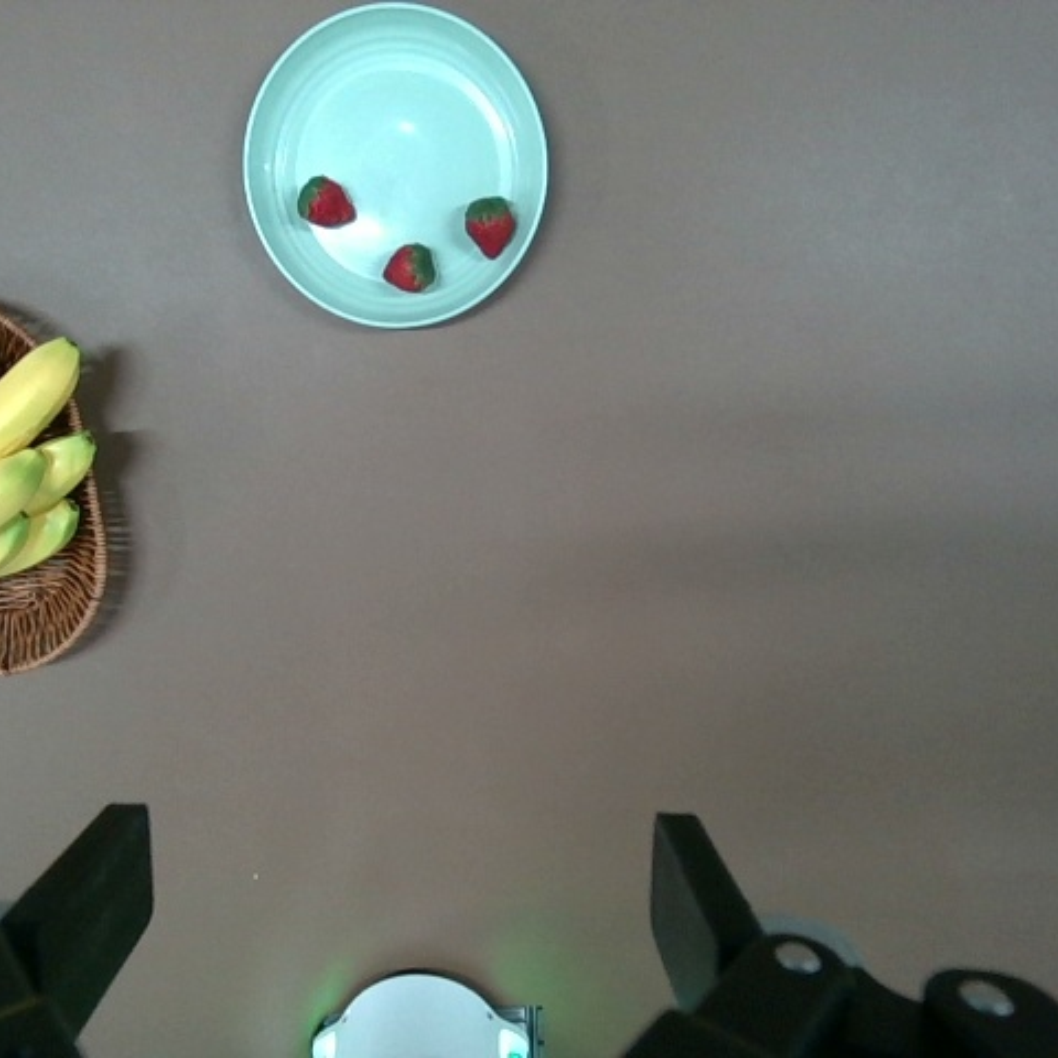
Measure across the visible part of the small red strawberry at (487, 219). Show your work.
Real span ≈ 3.5 cm
Opposite edges: (471, 203), (508, 240)
Apparent span = √((508 − 471)² + (240 − 203)²) = 52 px
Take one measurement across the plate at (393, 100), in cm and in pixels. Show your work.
Real span ≈ 19.8 cm
Opposite edges: (243, 165), (547, 165)
Apparent span = 547 − 243 = 304 px
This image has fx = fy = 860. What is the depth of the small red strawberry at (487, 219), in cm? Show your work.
Depth = focal length × real span ÷ apparent span = 860 × 3.5 ÷ 52 = 57.9 cm
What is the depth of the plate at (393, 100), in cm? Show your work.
Depth = focal length × real span ÷ apparent span = 860 × 19.8 ÷ 304 = 56.0 cm
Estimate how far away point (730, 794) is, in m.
0.687
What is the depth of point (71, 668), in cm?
67.2
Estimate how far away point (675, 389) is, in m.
0.608
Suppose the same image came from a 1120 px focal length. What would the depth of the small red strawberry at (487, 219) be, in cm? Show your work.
Depth = focal length × real span ÷ apparent span = 1120 × 3.5 ÷ 52 = 75.4 cm
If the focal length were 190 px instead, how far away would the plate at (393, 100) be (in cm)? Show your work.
Depth = focal length × real span ÷ apparent span = 190 × 19.8 ÷ 304 = 12.4 cm
